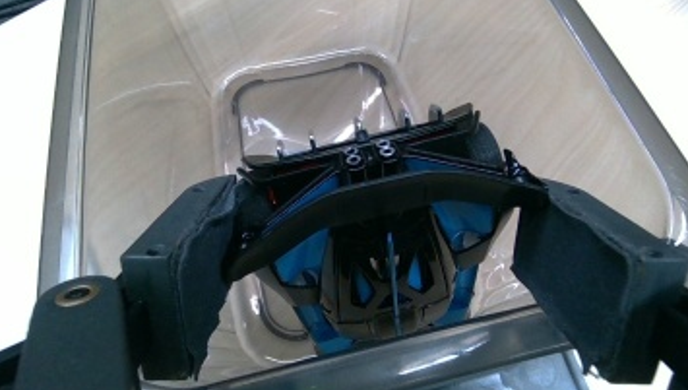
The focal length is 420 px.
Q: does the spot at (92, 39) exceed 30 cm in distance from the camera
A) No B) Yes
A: A
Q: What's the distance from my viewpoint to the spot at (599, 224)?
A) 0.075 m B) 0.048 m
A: A
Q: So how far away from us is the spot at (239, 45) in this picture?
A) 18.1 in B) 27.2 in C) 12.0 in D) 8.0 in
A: C
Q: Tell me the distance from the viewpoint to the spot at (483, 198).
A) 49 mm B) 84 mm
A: B
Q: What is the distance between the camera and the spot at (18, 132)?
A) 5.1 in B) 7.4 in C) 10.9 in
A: C
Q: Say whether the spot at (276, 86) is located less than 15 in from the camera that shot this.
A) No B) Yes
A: B
